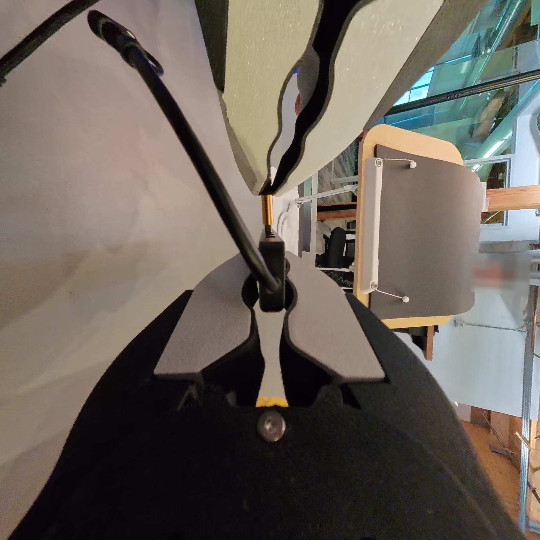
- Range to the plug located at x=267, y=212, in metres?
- Close to 0.135 metres.
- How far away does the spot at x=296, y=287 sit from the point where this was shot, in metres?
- 0.096 metres, roughly.
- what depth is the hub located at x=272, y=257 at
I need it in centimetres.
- It's 8.5 centimetres away.
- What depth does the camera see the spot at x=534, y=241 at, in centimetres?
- 305.7 centimetres, roughly.
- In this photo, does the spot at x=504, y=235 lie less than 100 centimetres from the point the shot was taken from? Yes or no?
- no
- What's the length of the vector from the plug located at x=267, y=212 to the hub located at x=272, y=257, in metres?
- Close to 0.057 metres.
